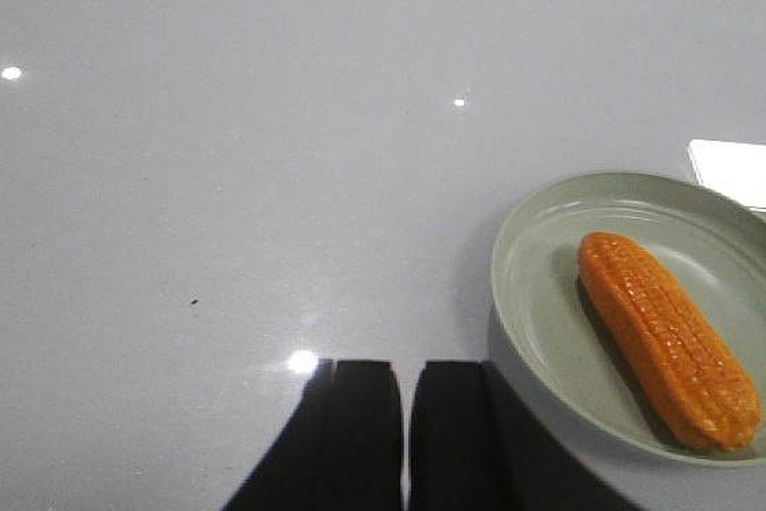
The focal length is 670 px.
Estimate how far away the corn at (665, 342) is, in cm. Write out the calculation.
Real size ≈ 13.4 cm
Edges: (586, 235), (741, 445)
Size in pixels = √((741 - 586)² + (445 - 235)²) = 261 px
Depth = focal length · real size / size in pixels = 670 · 13.4 / 261 = 34.4 cm
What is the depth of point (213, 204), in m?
0.425
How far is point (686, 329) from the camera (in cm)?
33.7
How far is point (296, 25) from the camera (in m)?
0.568
